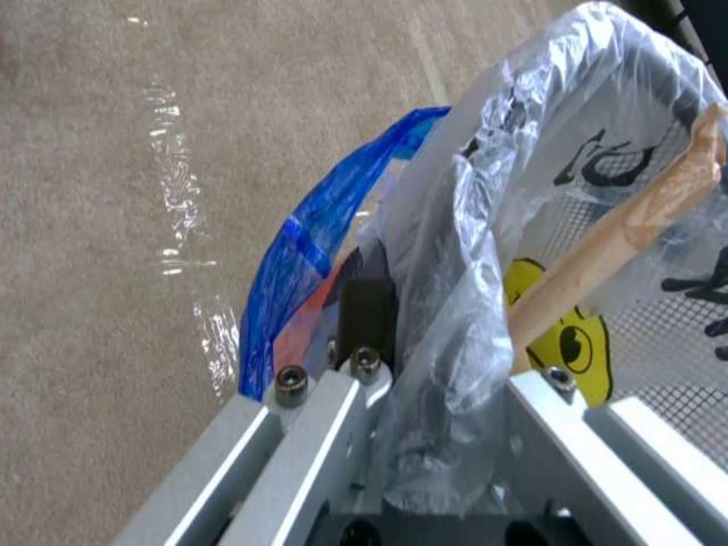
Estimate the distance between the camera and the surface at (419, 187). (in mm)

153 mm

What distance is there between the surface at (646, 447) and the surface at (710, 51) (mm)?

2160 mm

Of the surface at (646, 447) and the surface at (637, 334), which one is farther from the camera?

The surface at (637, 334)

I'm trying to figure out if the surface at (710, 51) or the surface at (29, 49) is closer to the camera. Which?

The surface at (29, 49)

What margin of depth does the surface at (216, 112) have over the surface at (494, 300) (mm)?

381 mm

How far are the surface at (216, 112) and the surface at (494, 300) from each other (mm)?

479 mm

